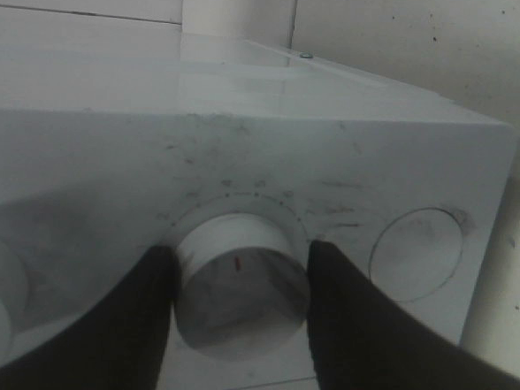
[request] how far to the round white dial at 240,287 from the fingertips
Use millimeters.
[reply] 8
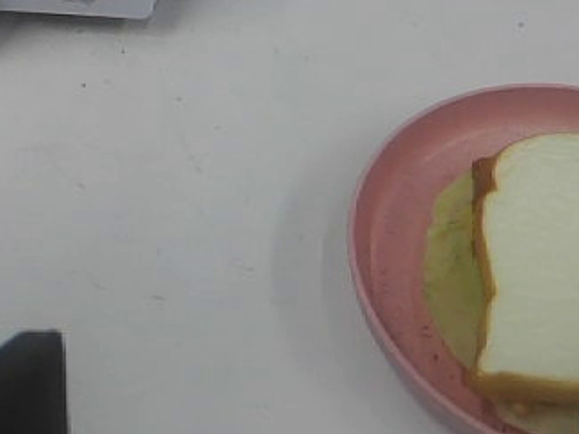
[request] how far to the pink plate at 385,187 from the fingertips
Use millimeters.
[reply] 323
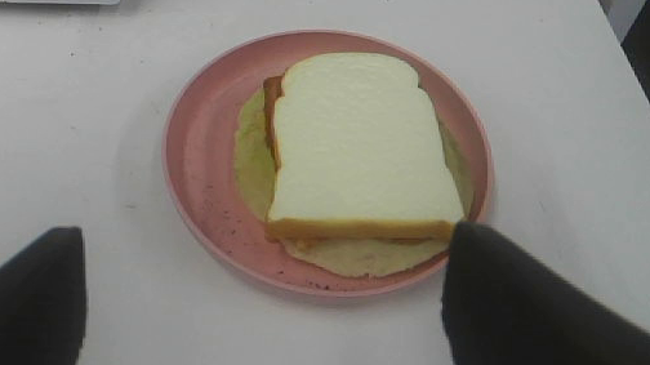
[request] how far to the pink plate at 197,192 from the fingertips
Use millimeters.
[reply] 300
